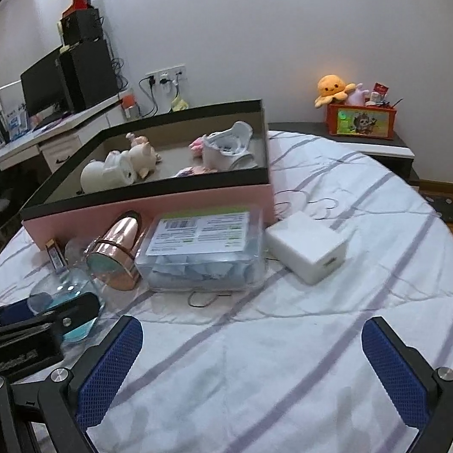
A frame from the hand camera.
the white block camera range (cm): 17.6
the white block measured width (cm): 5.5
